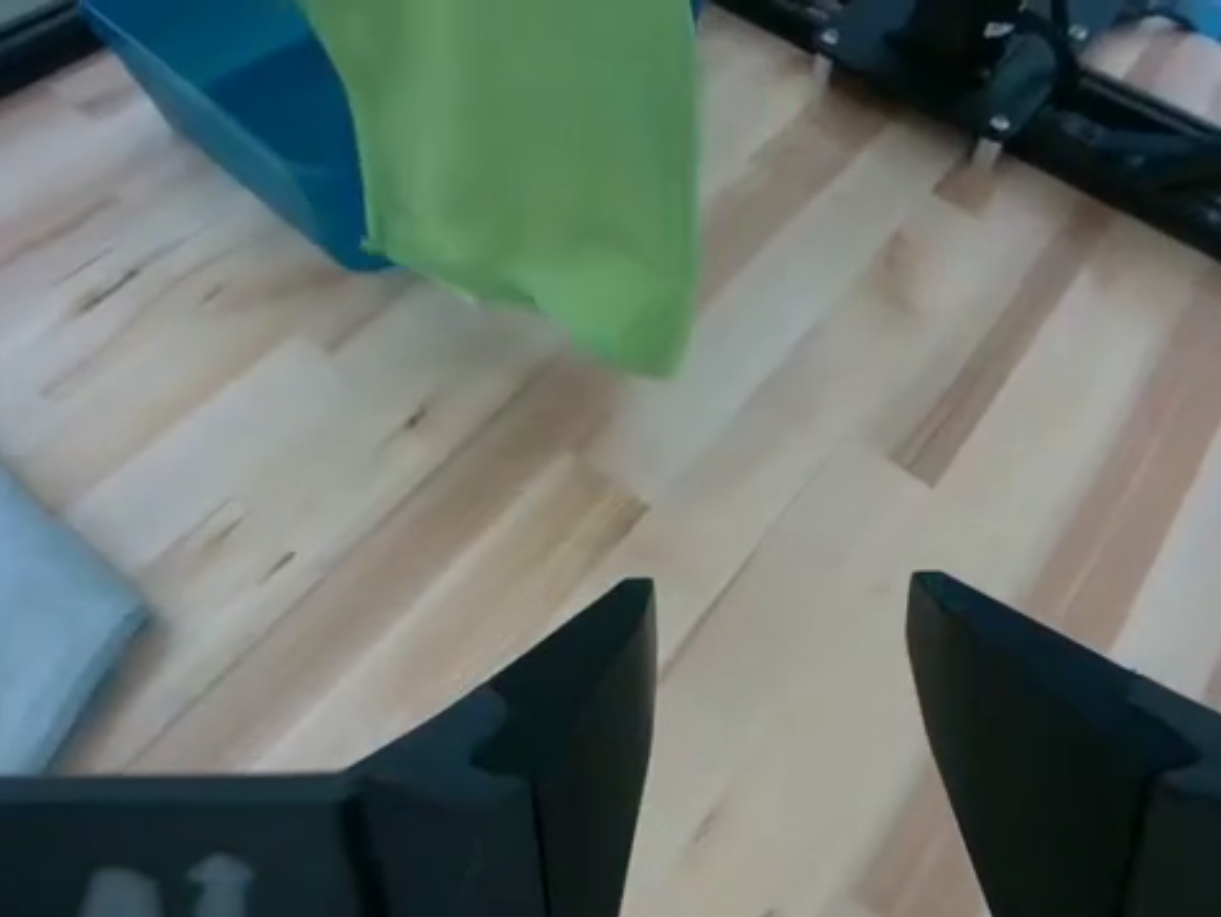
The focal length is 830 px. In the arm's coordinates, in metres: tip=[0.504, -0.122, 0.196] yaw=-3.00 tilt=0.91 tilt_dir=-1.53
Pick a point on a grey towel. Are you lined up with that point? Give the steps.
Grey towel: at (11, 616)
Where the gripper would land if it went straight down: (663, 832)
Gap right in the image ~ -0.223 m
Gap up in the image ~ 0.063 m
Image right, in the arm's axes = (cos(yaw), sin(yaw)) = (cos(-3.00), sin(-3.00)) = (-0.990, -0.141)
Image up, in the arm's axes = (-sin(yaw), cos(yaw)) = (0.141, -0.990)
Move = gap right * image right + gap up * image up = -0.223 * (-0.990, -0.141) + 0.063 * (0.141, -0.990) = (0.230, -0.031) m
Goal = tip + move = (0.504, -0.122) + (0.230, -0.031) = (0.734, -0.153) m
Distance to move = sqrt(0.230**2 + (-0.031)**2) = 0.232 m
Lined up (within 0.02 m)? 0.232 >= 0.02, so no
